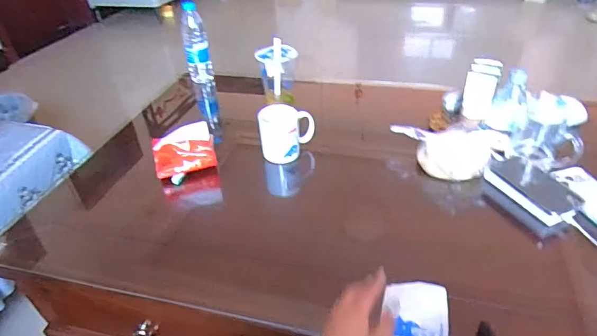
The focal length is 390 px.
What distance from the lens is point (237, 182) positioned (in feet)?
6.607

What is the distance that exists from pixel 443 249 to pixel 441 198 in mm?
304

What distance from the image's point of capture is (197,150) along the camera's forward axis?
2.659 feet

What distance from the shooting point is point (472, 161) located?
0.760m

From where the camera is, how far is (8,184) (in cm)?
108.7

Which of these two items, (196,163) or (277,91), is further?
(277,91)

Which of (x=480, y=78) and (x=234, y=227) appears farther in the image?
(x=234, y=227)

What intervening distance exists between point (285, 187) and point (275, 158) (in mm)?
91

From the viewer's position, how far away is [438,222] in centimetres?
103.7

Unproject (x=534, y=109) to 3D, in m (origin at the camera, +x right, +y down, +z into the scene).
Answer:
(0.542, -0.134, 0.900)

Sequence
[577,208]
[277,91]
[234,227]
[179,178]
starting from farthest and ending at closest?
[234,227] → [277,91] → [179,178] → [577,208]

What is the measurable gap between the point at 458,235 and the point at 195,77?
33.59 inches

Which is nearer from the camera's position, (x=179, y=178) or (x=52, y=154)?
(x=179, y=178)

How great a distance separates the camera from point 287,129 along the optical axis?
2.632 ft

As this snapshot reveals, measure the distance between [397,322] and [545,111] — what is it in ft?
2.087

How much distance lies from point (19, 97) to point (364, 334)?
6.303ft

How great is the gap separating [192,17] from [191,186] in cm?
50.5

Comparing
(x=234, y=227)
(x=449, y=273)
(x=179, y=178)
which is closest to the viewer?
(x=179, y=178)

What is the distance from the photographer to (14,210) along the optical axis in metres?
1.089

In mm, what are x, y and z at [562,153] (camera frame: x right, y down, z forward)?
(486, -27, 723)

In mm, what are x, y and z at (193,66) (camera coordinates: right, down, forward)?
(-307, -296, 1148)

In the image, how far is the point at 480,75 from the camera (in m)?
0.809

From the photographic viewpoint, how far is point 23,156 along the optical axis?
1.139 m
